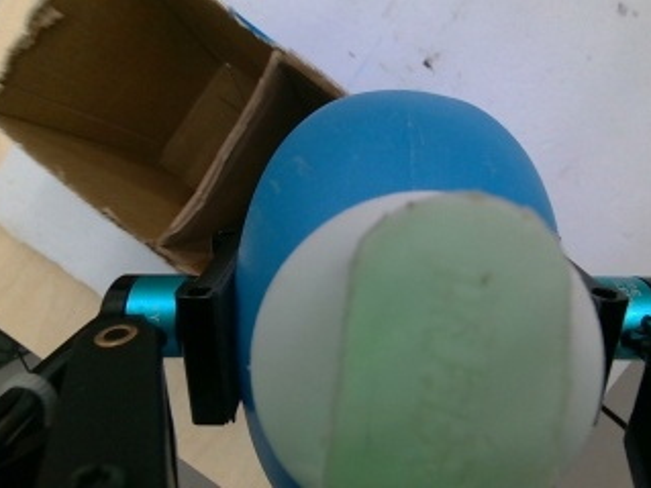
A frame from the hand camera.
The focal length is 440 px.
> whether the white cap seen at (419, 335) is farther from the viewer than the point at (70, 313)
1: No
2: Yes
1
> The point at (511, 109) vs the point at (27, 45): how much deeper into the scene is the first?
1: 5 in
2: 1 in
3: 2 in
4: 3 in
1
> What is the depth value of the point at (47, 43)?
1: 86 in
2: 8 in
3: 39 in
4: 18 in
2
> what is distance of the point at (537, 133) to the camera
1: 13 in
2: 7 in
1
> distance the point at (537, 133) and the white cap seen at (419, 335)
1: 12 in
2: 6 in
3: 46 in
4: 24 in
1
